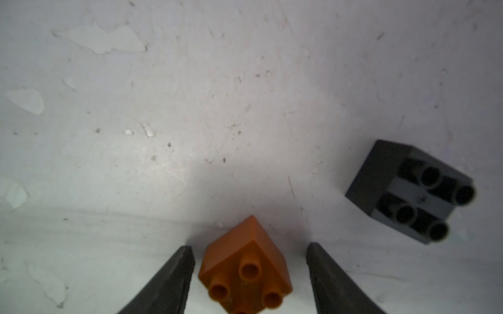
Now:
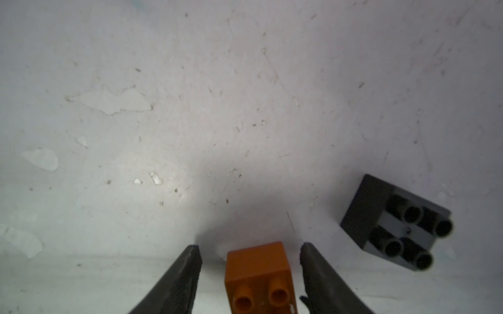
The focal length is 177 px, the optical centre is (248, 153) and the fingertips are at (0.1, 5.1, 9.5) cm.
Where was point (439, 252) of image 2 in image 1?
[455, 224]
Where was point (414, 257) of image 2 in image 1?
[427, 227]
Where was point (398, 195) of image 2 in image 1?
[413, 158]
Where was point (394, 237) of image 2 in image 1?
[407, 202]
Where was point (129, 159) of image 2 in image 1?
[119, 106]
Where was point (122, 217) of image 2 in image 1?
[111, 170]
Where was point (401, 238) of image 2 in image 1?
[414, 205]
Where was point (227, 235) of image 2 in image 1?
[222, 198]
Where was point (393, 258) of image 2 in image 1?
[404, 226]
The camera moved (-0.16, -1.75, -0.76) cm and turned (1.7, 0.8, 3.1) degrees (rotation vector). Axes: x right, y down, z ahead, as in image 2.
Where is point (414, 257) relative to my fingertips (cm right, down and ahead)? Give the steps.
Same point in image 1: (427, 227)
Lens distortion: small
With the camera's turn undone = (427, 227) rotated by (-1.7, -0.8, -3.1) degrees = (428, 222)
Shift in y = 222 − 257 = -35 px
Pixels from centre = 222 − 153 = 69 px
Depth = (focal length × move down − pixels from centre × move ahead) / shift = (177 × (-1.75) − 69 × (-0.76)) / (-35) = (-309.75 − (-52.44)) / (-35) = -257.31 / (-35) = 7.4 cm
Right of the camera ≈ 6.9 cm
Down from the camera ≈ 4.1 cm
From the fingertips = (right, down, depth) − fingertips = (6.9, 4.1, 7.4) − (0.1, 5.1, 9.5) = (6.8, -1.0, -2.1) cm
Between the fingers? no
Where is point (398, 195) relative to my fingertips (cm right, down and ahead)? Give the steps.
Same point in image 1: (413, 158)
Lens distortion: small
With the camera's turn undone = (413, 158) rotated by (-1.7, -0.8, -3.1) degrees = (409, 154)
Shift in y = 154 − 195 = -41 px
Pixels from centre = 154 − 153 = 1 px
Depth = (focal length × move down − pixels from centre × move ahead) / shift = (177 × (-1.75) − 1 × (-0.76)) / (-41) = (-309.75 − (-0.76)) / (-41) = -308.99 / (-41) = 7.5 cm
Right of the camera = (x − centre x) × depth / focal length = (398 − 248) × 7.5 / 177 = 6.4 cm
Down from the camera = (y − centre y) × depth / focal length = (195 − 153) × 7.5 / 177 = 1.8 cm
From the fingertips = (right, down, depth) − fingertips = (6.4, 1.8, 7.5) − (0.1, 5.1, 9.5) = (6.3, -3.3, -2.0) cm
Between the fingers? no
